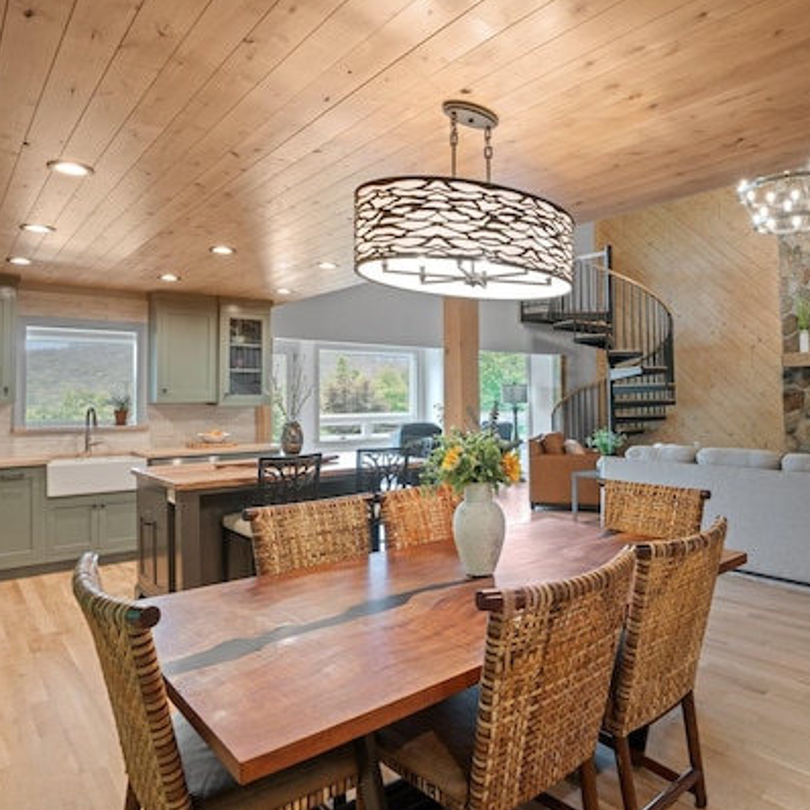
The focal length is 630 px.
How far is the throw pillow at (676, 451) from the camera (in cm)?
509.4
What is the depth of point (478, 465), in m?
2.043
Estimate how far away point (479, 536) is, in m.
2.035
